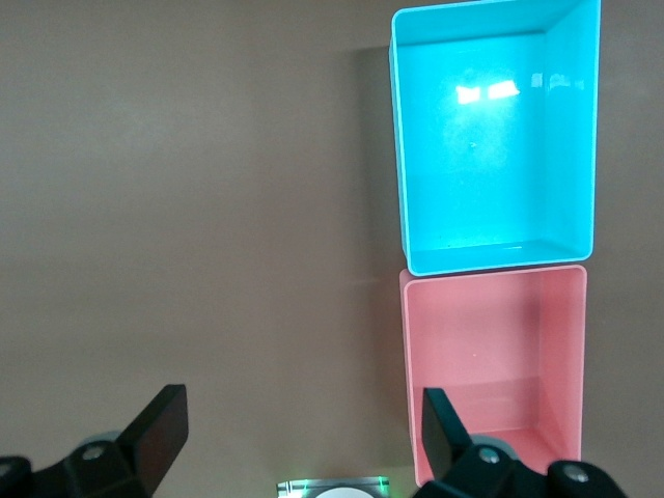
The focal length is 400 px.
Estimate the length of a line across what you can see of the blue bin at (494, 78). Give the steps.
Physical span ≈ 24.8 cm
Opposite edges: (395, 137), (595, 137)
Span in pixels = 595 - 395 = 200 px
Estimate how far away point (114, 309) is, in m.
0.636
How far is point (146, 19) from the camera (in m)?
0.551
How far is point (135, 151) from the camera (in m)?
0.587
